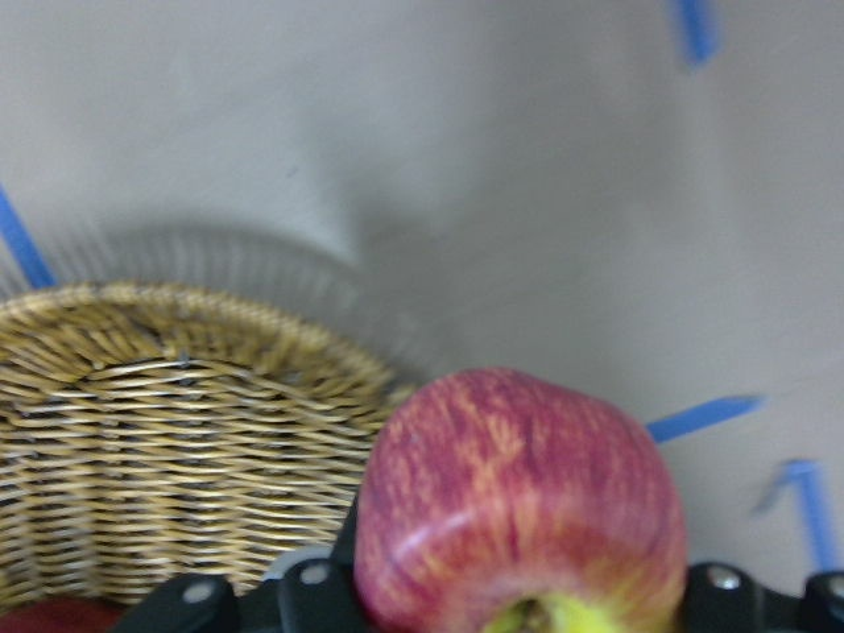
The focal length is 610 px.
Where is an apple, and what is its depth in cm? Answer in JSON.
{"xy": [520, 511], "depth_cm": 9.2}
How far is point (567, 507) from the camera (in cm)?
9.3
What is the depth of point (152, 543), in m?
0.247
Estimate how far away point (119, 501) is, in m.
0.242
